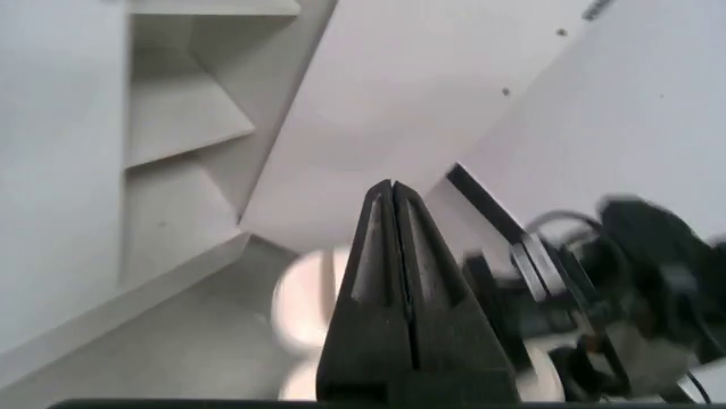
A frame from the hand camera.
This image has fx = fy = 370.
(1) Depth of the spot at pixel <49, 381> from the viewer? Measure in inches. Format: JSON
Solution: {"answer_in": 15.7}
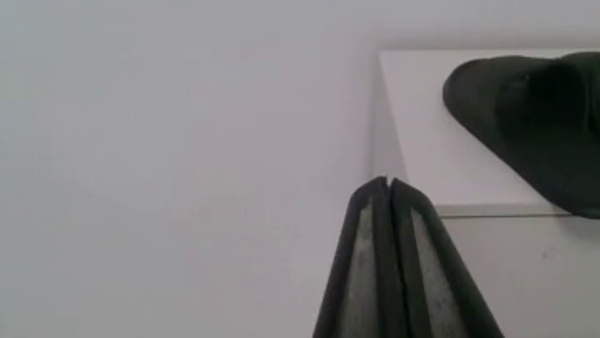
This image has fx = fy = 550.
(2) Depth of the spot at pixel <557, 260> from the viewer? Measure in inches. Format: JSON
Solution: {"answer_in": 12.8}
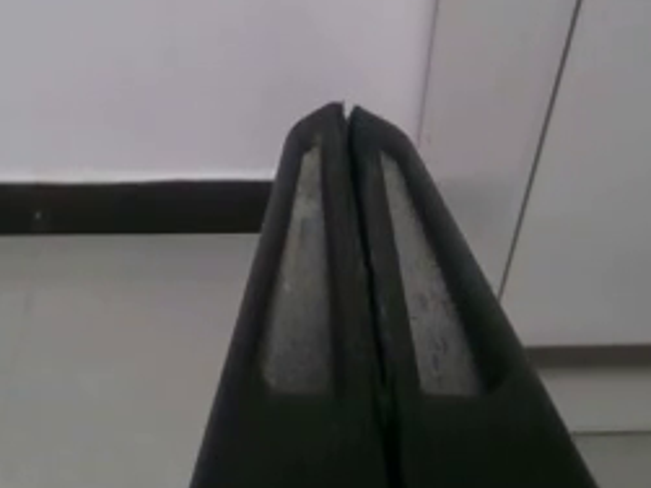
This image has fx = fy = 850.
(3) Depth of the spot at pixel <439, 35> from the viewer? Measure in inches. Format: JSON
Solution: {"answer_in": 26.2}
